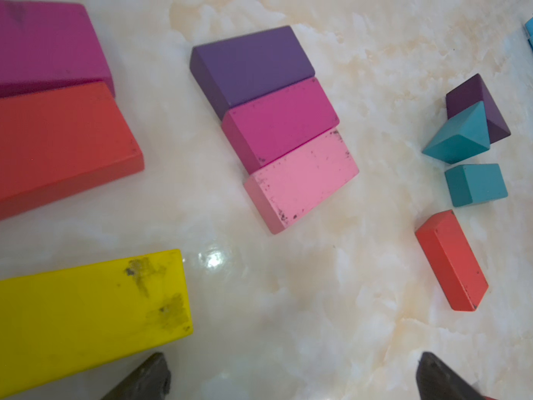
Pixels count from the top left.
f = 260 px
how much further forward from the jaw tips to the purple brick seen at (242, 67)
Answer in a sentence.
Along where the gripper points, the separation between its tips and the purple brick seen at (242, 67) is 7.8 cm.
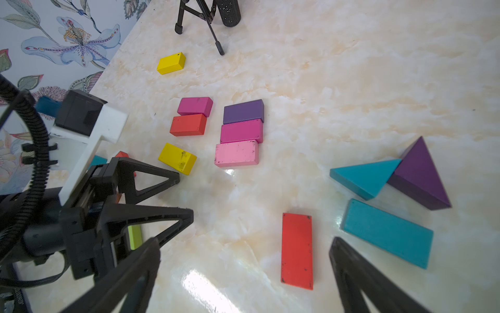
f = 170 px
how much further forward from the jaw tips to the red block seen at (297, 224)
Answer in a sentence.
Along where the gripper points, the separation between its tips and the red block seen at (297, 224) is 6.8 cm.
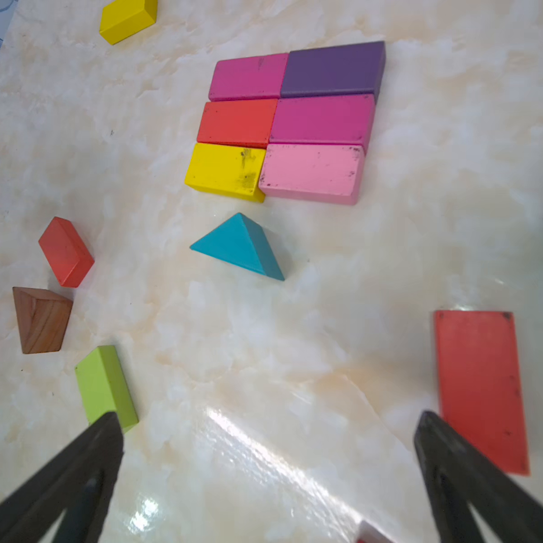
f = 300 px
how much further forward from the jaw tips to the teal triangle seen at (237, 244)
Answer in a sentence.
Along where the gripper points, the separation between its tips and the teal triangle seen at (237, 244) is 9.9 cm.
